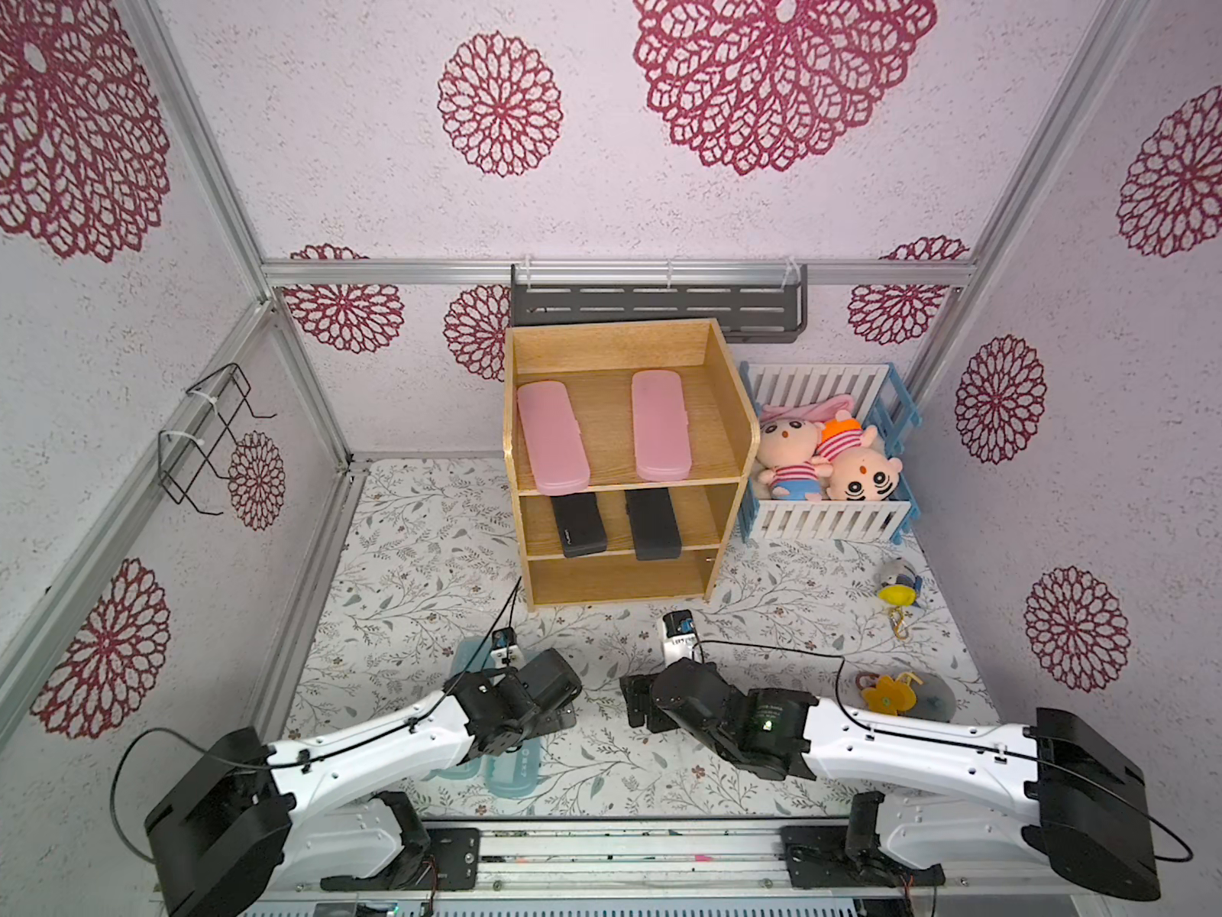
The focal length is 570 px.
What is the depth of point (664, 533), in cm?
88.7
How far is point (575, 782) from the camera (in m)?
0.823
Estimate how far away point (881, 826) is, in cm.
64.4
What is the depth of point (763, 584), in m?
1.034
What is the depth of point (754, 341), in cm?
96.2
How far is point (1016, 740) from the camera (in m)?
0.455
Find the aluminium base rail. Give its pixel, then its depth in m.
(671, 858), 0.769 m
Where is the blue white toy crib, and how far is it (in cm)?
(879, 396), 115.7 cm
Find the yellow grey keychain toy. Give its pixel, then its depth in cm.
(900, 592), 97.8 cm
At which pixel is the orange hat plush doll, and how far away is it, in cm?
(845, 456), 106.1 cm
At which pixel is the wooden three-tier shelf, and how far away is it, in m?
(625, 444), 0.802 m
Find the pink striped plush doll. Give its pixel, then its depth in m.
(789, 439), 1.050 m
